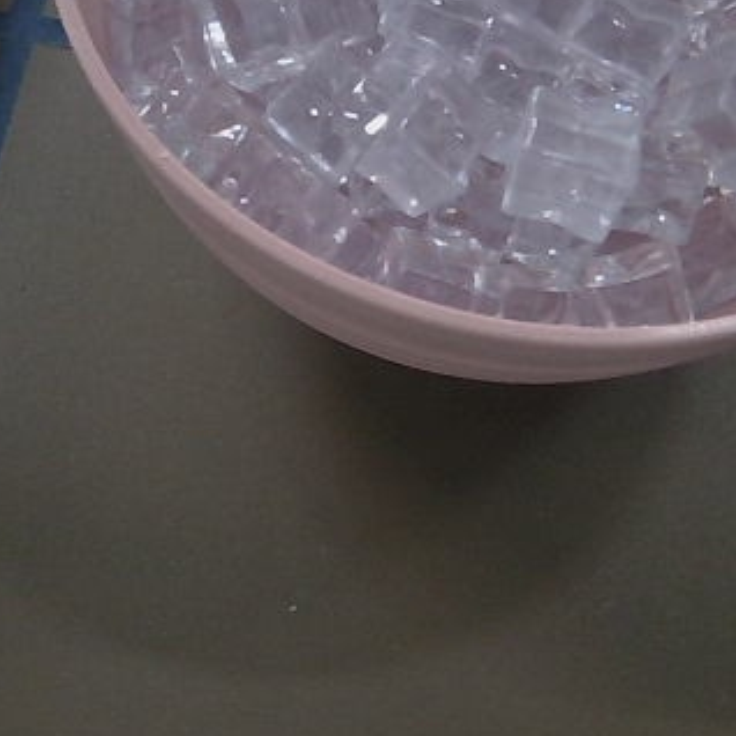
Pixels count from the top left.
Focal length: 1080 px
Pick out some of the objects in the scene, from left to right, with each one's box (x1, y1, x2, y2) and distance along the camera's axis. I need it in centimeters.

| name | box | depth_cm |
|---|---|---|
| clear plastic ice cube | [266, 46, 396, 183] | 24.2 |
| clear plastic ice cube | [356, 72, 488, 218] | 23.9 |
| clear plastic ice cube | [380, 229, 488, 310] | 23.1 |
| clear plastic ice cube | [502, 88, 641, 243] | 23.1 |
| clear plastic ice cube | [583, 241, 694, 326] | 21.9 |

